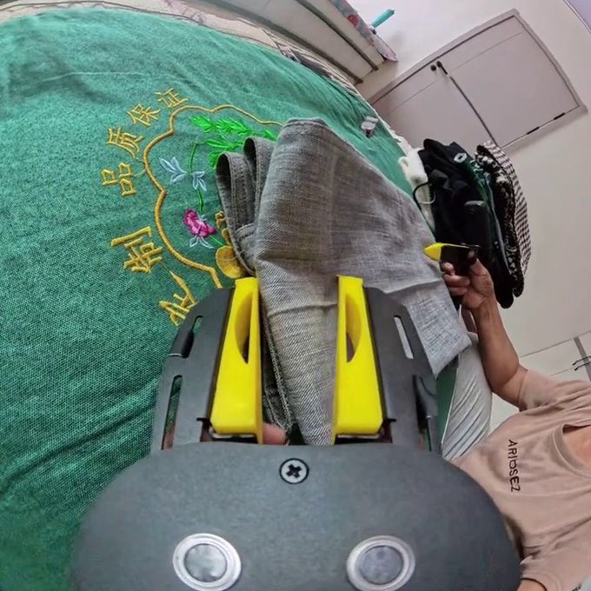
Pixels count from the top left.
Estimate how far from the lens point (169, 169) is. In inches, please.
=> It's about 6.4 inches away.
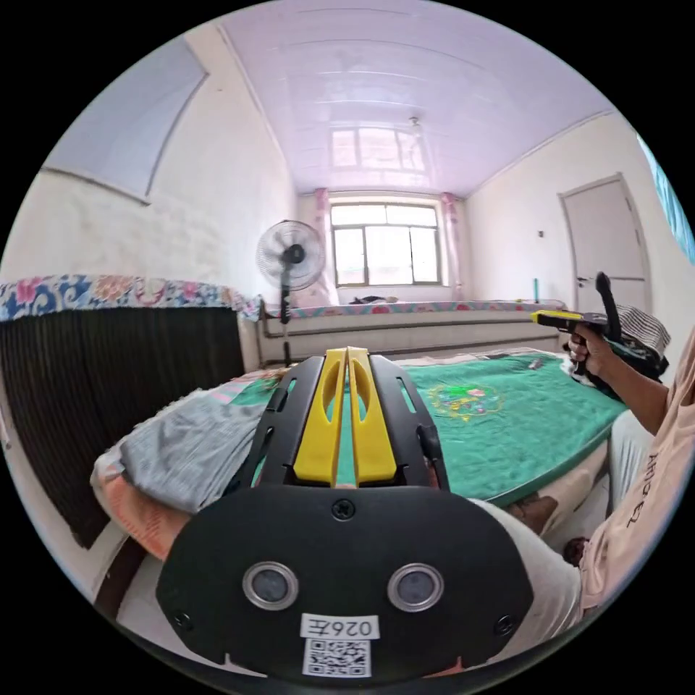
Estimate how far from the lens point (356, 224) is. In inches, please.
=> It's about 142.3 inches away.
